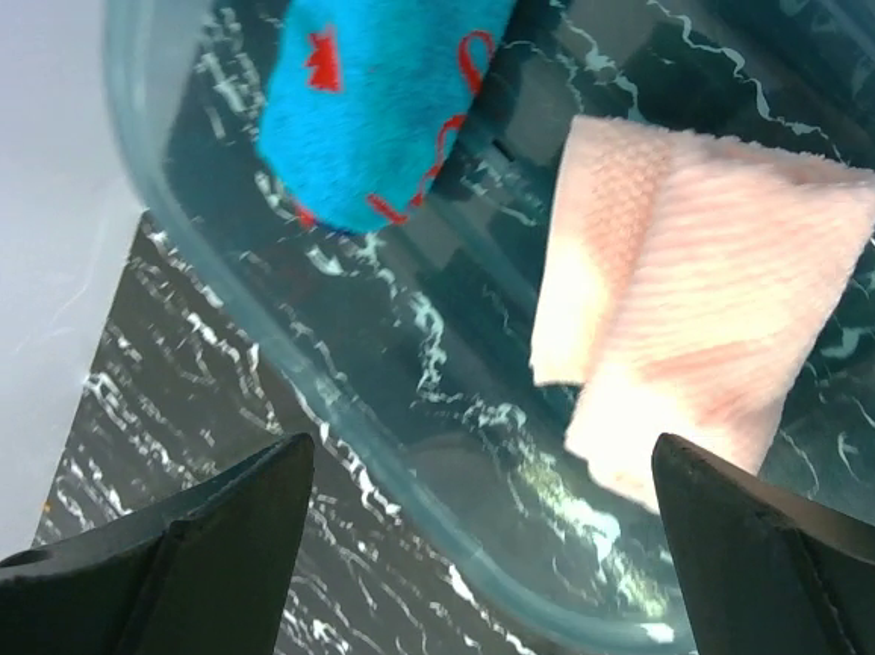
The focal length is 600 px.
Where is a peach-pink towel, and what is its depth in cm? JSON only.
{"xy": [710, 289], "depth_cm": 19.0}
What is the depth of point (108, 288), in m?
0.463
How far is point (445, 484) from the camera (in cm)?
37.9
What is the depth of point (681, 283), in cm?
19.3
